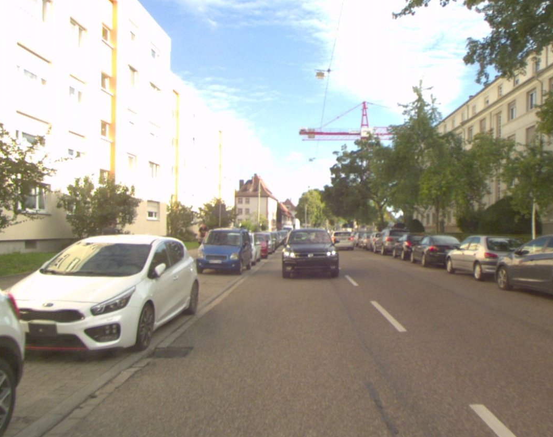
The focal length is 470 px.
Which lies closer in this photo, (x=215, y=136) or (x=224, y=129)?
(x=215, y=136)

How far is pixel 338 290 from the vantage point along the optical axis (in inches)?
487

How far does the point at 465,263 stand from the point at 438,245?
12.6ft

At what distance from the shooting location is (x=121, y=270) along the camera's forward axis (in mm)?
8601

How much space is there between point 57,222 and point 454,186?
79.5ft

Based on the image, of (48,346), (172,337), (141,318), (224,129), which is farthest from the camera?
(224,129)

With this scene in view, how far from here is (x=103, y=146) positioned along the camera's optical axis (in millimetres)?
27482

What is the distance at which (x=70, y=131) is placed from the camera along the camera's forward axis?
77.9 feet

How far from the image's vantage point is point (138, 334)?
607 cm

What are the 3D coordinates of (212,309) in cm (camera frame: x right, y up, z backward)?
(-135, -199, -1031)

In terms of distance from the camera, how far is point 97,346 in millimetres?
5398

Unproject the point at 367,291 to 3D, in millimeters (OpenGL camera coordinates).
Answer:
(2409, -1896, -12083)

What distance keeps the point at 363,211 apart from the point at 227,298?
219ft

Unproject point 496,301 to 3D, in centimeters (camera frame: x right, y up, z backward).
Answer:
(479, -180, -993)

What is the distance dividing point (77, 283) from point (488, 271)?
446 inches

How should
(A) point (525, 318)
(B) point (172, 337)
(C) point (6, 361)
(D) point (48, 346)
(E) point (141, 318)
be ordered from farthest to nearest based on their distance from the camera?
(A) point (525, 318) → (B) point (172, 337) → (E) point (141, 318) → (D) point (48, 346) → (C) point (6, 361)

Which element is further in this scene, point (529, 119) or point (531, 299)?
point (529, 119)

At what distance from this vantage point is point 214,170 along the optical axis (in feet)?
202

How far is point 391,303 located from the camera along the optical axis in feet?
32.7

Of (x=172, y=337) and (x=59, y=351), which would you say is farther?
(x=172, y=337)

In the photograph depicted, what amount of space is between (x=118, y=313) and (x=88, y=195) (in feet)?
55.6

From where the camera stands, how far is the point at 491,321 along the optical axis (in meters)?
7.86

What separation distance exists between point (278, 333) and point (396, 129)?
29.6 metres
